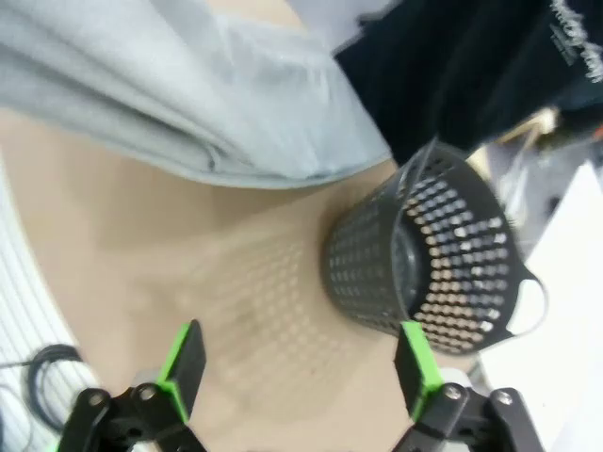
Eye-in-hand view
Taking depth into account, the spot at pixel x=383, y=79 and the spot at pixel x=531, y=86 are 25 cm apart.
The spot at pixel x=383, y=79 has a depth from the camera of 53 cm.
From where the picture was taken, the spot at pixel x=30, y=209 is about 35 cm away.
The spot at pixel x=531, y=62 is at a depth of 34 cm.
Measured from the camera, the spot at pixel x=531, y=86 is 36 cm away.
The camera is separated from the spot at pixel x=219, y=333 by 43 cm.
